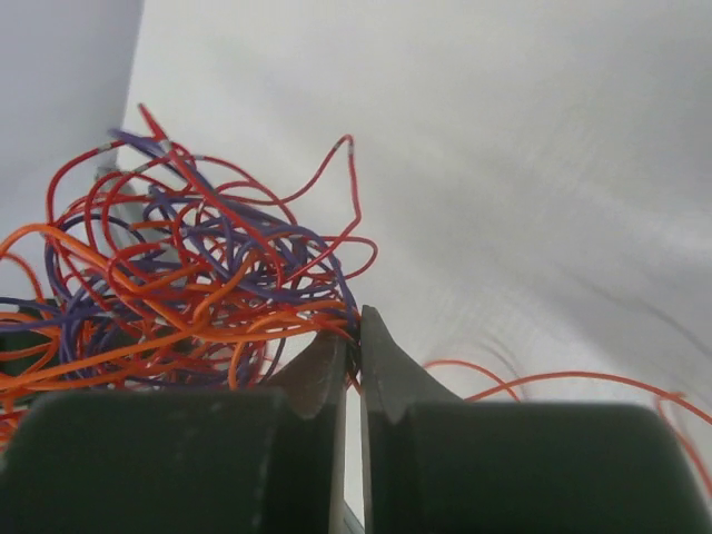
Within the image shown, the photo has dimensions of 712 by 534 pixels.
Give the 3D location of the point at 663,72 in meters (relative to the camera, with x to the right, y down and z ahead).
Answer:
(0.113, -0.071, 0.162)

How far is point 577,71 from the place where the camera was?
18.2 centimetres

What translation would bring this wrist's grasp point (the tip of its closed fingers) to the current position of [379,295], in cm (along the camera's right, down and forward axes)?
(1.3, 0.1, 10.7)

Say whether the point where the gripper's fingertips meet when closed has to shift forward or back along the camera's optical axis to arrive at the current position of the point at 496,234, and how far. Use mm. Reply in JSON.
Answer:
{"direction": "forward", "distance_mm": 58}

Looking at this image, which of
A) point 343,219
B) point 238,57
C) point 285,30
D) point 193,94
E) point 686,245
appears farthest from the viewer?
point 193,94

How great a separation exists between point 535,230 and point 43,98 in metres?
0.622

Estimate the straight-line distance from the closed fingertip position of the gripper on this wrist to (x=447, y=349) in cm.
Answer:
9.5

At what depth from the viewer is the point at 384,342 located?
0.355ft

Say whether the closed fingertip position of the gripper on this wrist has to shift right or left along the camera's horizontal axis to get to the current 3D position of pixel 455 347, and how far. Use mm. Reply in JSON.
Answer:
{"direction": "right", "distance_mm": 51}

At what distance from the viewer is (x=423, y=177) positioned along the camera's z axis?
234 mm

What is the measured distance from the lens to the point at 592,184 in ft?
0.588

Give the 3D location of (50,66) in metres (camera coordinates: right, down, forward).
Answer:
(-0.380, -0.241, 0.529)

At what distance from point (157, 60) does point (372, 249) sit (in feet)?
1.157

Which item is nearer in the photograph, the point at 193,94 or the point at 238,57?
the point at 238,57

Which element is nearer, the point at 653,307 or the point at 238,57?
the point at 653,307

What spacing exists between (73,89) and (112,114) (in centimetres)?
5.4

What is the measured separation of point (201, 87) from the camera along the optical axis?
38.7 cm

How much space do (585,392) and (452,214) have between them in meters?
0.102

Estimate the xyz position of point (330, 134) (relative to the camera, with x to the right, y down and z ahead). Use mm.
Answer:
(-19, -84, 279)

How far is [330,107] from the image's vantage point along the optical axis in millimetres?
279

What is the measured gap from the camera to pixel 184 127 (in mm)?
412

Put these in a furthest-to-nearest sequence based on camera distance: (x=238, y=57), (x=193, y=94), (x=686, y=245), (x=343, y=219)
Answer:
1. (x=193, y=94)
2. (x=238, y=57)
3. (x=343, y=219)
4. (x=686, y=245)

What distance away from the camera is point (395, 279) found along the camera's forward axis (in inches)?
9.79

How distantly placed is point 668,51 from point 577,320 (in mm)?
107

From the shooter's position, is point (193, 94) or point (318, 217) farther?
point (193, 94)

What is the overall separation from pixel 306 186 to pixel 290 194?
0.064ft

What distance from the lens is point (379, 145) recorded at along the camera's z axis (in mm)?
253
